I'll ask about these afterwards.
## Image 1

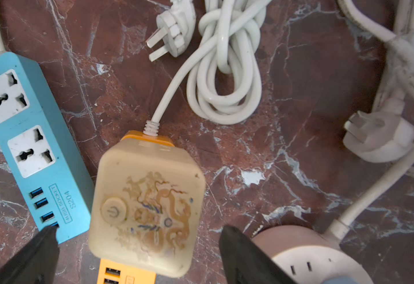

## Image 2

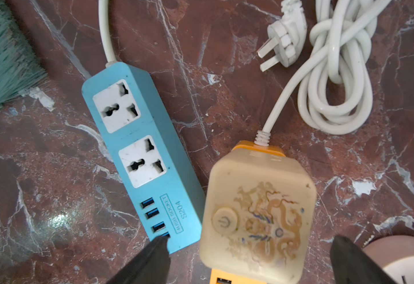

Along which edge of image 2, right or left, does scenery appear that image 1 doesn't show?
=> left
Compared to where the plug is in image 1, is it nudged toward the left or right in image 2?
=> right
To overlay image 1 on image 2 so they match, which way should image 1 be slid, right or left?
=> right
